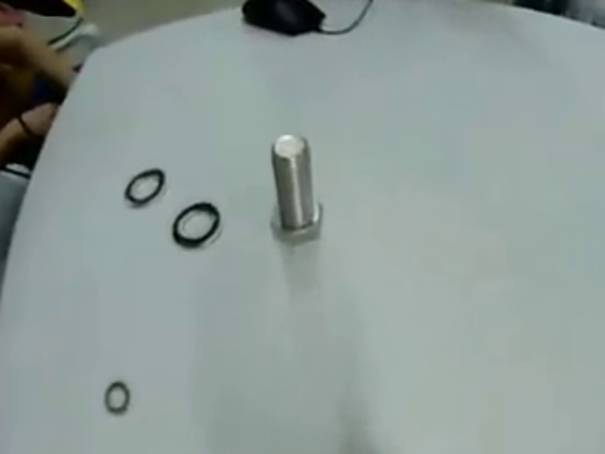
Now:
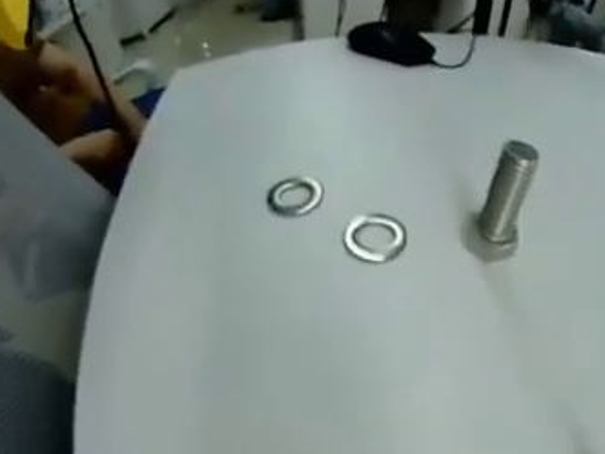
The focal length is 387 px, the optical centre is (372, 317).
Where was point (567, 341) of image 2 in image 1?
[353, 324]
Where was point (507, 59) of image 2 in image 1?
[410, 21]
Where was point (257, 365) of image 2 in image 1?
[100, 340]
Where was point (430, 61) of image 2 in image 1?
[317, 28]
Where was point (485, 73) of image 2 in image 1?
[373, 39]
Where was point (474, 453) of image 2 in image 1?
[244, 420]
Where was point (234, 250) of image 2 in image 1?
[95, 241]
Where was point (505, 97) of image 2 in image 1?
[383, 63]
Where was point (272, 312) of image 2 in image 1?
[113, 296]
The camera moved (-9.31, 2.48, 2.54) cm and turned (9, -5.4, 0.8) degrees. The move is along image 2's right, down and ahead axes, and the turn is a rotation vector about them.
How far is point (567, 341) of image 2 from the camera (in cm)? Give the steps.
In image 1: (353, 324)
Lens distortion: too large to triangulate
Depth ≈ 18.6 cm
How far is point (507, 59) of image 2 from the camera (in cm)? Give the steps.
In image 1: (410, 21)
Lens distortion: too large to triangulate
Depth ≈ 38.6 cm
